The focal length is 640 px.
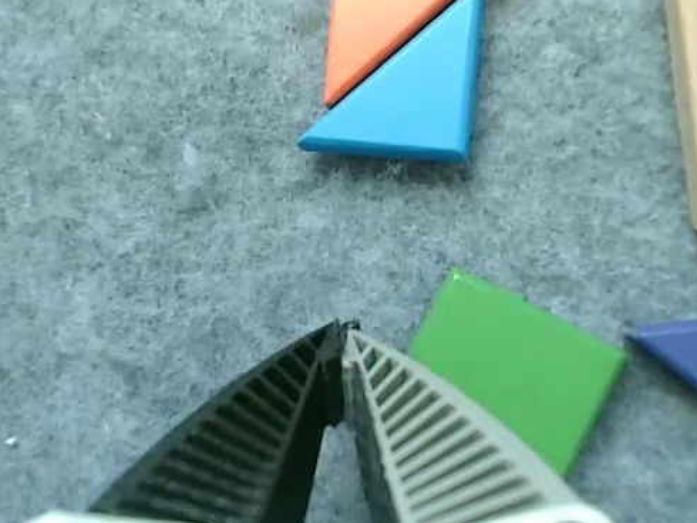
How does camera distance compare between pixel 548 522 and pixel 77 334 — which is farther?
pixel 77 334

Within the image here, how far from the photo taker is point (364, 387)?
107 mm

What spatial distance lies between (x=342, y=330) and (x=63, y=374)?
0.065m

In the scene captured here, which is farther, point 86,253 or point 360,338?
point 86,253

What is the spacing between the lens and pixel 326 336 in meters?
0.127

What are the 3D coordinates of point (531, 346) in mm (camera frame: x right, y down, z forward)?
(34, 16, 118)

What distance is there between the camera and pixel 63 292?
0.147m

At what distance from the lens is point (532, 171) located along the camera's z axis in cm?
12.8

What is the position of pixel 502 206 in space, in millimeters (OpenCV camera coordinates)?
(31, -11, 129)

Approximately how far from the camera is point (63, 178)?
0.148 metres

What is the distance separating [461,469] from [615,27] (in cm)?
9.1

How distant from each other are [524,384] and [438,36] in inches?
2.69

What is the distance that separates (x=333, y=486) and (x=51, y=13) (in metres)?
0.124

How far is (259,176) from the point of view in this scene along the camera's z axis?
13.9cm

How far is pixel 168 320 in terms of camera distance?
0.142 metres

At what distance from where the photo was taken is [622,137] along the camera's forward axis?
12.4cm

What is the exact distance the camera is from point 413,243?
0.433ft

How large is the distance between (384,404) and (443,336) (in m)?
0.023

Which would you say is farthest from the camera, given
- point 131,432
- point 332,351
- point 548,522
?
point 131,432

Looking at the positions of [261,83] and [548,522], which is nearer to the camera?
[548,522]

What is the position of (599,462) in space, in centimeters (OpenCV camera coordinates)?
(4.8, 3.9, 12.3)

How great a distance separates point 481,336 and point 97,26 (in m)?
0.110

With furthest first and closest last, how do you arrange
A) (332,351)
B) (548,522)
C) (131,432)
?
1. (131,432)
2. (332,351)
3. (548,522)
